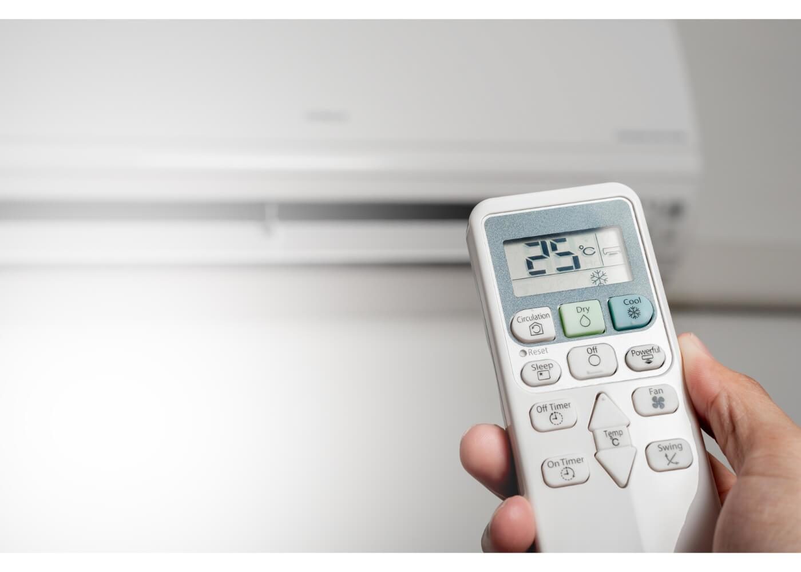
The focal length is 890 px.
Operator: What's nearer the camera in this picture, the spot at pixel (385, 89) or the digital display screen? Tell me briefly.
Robot: Going with the digital display screen.
Operator: I want to know how far the gray display bezel is from the camera. Answer in a sentence.
Robot: I'd estimate 30.4 centimetres.
Operator: Is the spot at pixel (74, 366) further away from the camera than the remote control at (592, 372)?
Robot: yes
Operator: If I drew a straight line from the gray display bezel at (568, 224) to the remote control at (592, 372), how long would it be? Tell me briefly.
Robot: Estimated: 5.1 centimetres.
Operator: Quick one: the spot at pixel (496, 226) nearer the lens than the spot at pixel (205, 398)?
Robot: yes
Operator: dist the spot at pixel (385, 89) to the digital display screen at (567, 260)? Tell me briefly.
Robot: 15.2 centimetres
